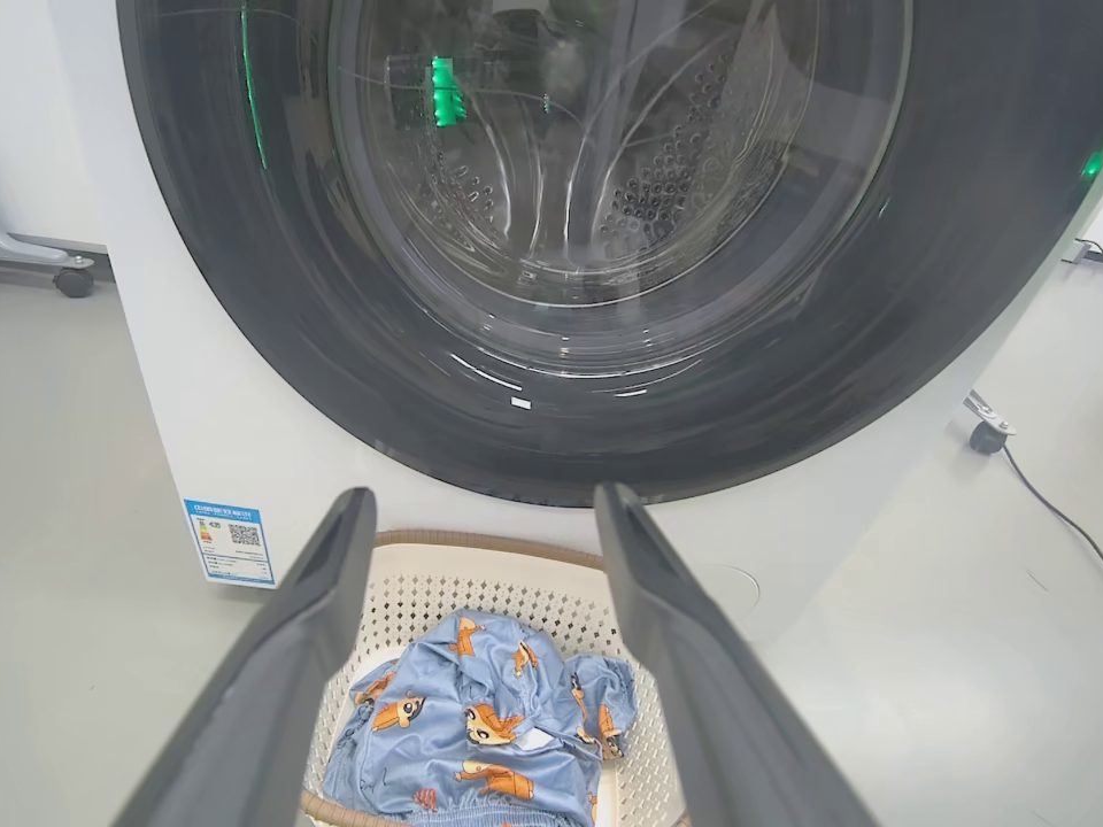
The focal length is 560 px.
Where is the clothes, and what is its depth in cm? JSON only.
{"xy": [487, 736], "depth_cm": 39.1}
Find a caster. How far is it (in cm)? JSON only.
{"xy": [986, 433], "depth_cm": 98.3}
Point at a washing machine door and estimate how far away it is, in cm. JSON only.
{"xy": [291, 286], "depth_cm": 34.1}
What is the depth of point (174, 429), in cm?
44.6
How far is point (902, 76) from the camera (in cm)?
26.7
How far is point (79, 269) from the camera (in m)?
1.023
